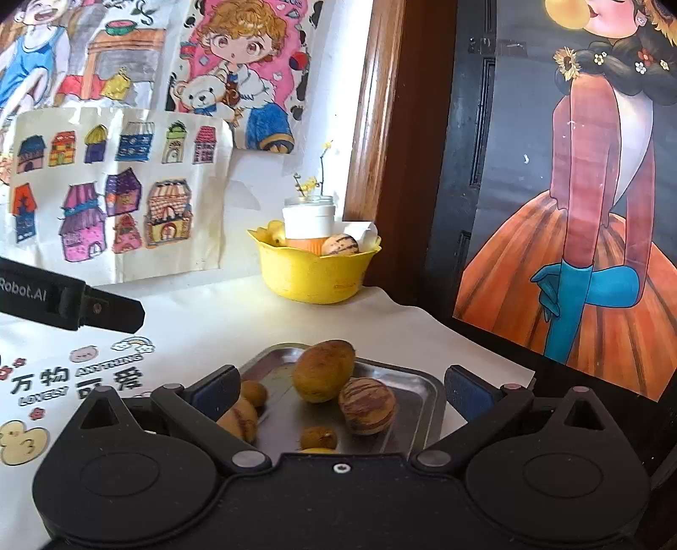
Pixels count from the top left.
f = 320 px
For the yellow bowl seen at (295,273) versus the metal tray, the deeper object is the yellow bowl.
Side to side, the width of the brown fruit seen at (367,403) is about 0.042 meters.
